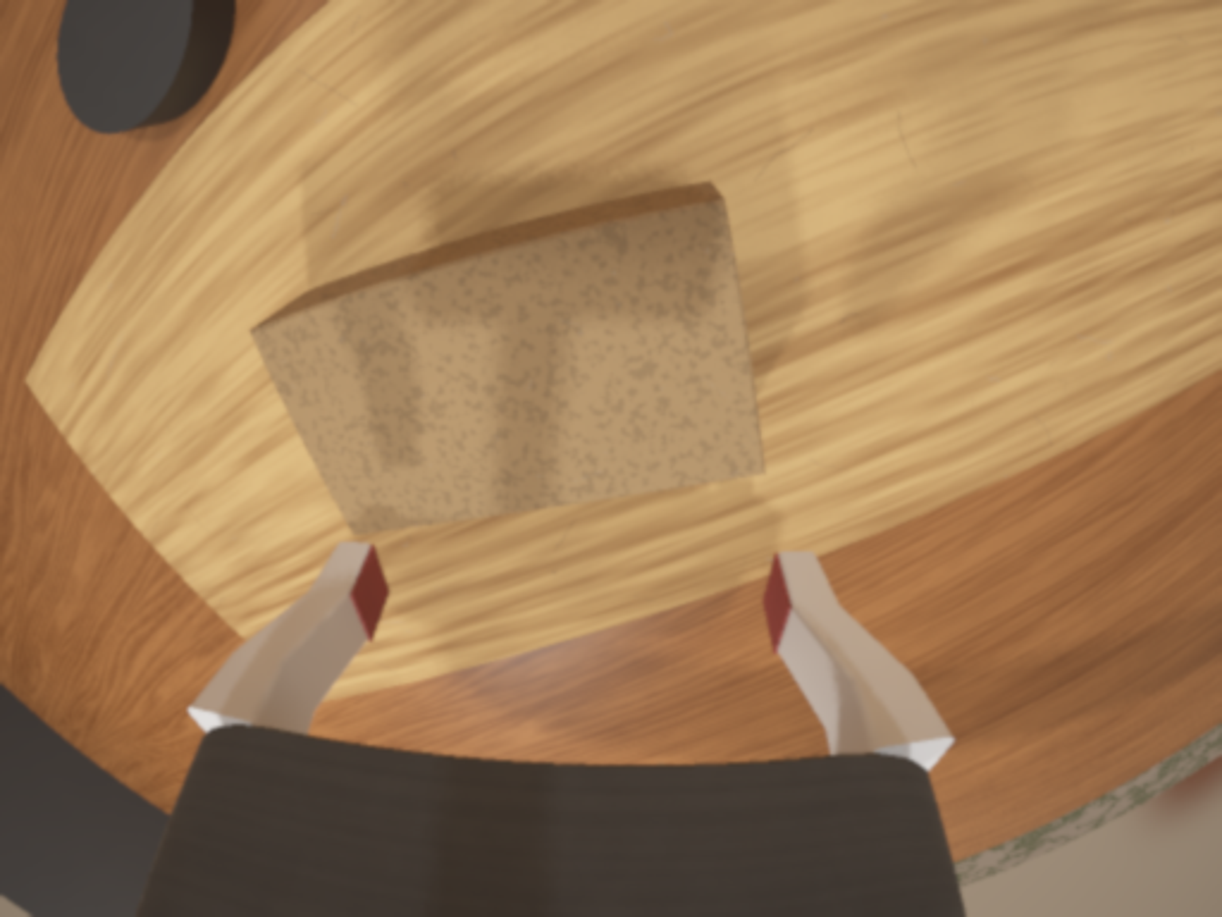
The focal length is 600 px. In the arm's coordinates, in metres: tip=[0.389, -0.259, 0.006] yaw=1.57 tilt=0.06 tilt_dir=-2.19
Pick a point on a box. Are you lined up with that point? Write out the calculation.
Box: at (526, 366)
Spot straight below the gripper: (591, 453)
Offset right in the picture ≈ -0.010 m
Offset up in the picture ≈ 0.043 m
Picture right, in the arm's axes = (cos(yaw), sin(yaw)) = (cos(1.57), sin(1.57)) = (0.001, 1.000)
Picture up, in the arm's axes = (-sin(yaw), cos(yaw)) = (-1.000, 0.001)
Move = offset right × picture right + offset up × picture up = -0.010 × (0.001, 1.000) + 0.043 × (-1.000, 0.001) = (-0.043, -0.010) m
New position = tip + move = (0.389, -0.259) + (-0.043, -0.010) = (0.346, -0.269) m
Length of the move = √((-0.043)² + (-0.010)²) = 0.044 m
Lined up (within 0.02 m)? 0.044 ≥ 0.02, so no
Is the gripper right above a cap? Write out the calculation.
Cap: at (139, 58)
Spot straight below the gripper: (591, 453)
Offset right in the picture ≈ -0.117 m
Offset up in the picture ≈ 0.130 m
Picture right, in the arm's axes = (cos(yaw), sin(yaw)) = (cos(1.57), sin(1.57)) = (0.001, 1.000)
Picture up, in the arm's axes = (-sin(yaw), cos(yaw)) = (-1.000, 0.001)
Move = offset right × picture right + offset up × picture up = -0.117 × (0.001, 1.000) + 0.130 × (-1.000, 0.001) = (-0.130, -0.117) m
New position = tip + move = (0.389, -0.259) + (-0.130, -0.117) = (0.259, -0.376) m
Length of the move = √((-0.130)² + (-0.117)²) = 0.175 m
Lined up (within 0.02 m)? 0.175 ≥ 0.02, so no
